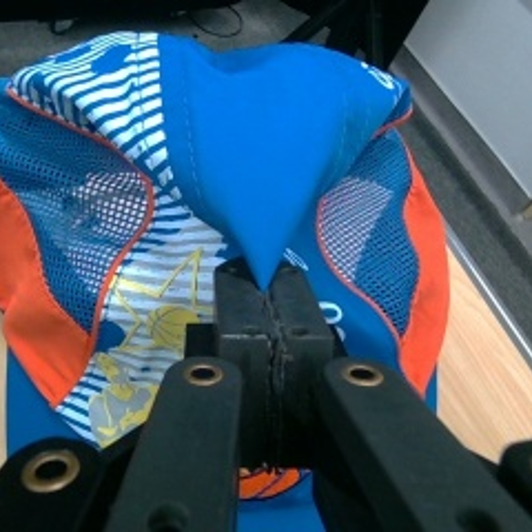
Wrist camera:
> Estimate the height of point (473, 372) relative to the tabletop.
0 millimetres
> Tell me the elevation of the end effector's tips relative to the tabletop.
349 millimetres
